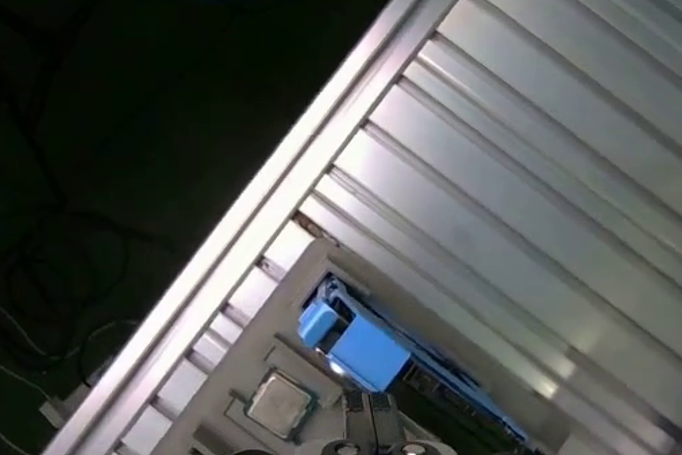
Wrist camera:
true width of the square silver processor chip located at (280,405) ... 1.4 inches
